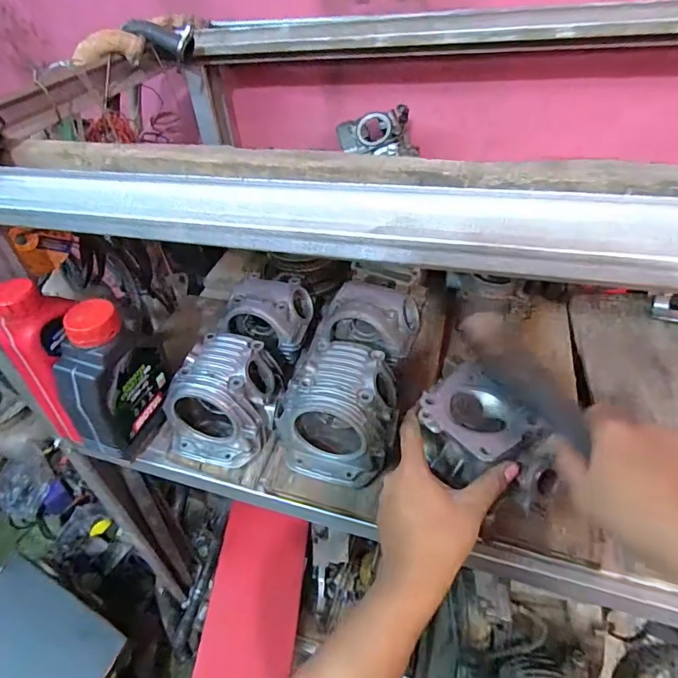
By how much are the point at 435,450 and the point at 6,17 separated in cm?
110.1

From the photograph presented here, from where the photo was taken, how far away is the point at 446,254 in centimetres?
24.3

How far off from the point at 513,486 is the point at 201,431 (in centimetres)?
35.7

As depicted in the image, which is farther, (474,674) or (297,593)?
(297,593)

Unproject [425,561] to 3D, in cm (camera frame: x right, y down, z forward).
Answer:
(6.6, 17.2, 39.6)

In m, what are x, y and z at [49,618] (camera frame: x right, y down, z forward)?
(-0.689, 0.651, 1.134)

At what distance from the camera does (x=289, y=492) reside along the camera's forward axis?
543 millimetres

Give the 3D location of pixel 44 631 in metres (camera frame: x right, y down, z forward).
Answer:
(-0.691, 0.671, 1.121)

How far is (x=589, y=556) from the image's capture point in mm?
488

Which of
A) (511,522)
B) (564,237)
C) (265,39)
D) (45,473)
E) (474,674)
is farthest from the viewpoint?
(45,473)

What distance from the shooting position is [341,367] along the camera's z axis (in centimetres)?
52.6

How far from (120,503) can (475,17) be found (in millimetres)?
913

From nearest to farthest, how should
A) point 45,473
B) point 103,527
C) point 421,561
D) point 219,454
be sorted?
1. point 421,561
2. point 219,454
3. point 103,527
4. point 45,473

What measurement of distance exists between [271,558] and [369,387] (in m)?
0.64

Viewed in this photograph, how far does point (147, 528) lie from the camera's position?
0.85m

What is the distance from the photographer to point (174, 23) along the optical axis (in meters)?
0.65

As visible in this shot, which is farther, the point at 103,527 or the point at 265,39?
the point at 103,527

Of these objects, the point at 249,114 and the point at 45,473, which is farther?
the point at 45,473

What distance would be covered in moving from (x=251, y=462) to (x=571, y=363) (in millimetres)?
455

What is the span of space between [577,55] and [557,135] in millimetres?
127

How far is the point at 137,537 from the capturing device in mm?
874

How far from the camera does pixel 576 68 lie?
701 mm

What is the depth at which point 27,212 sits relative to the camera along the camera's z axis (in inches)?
11.63
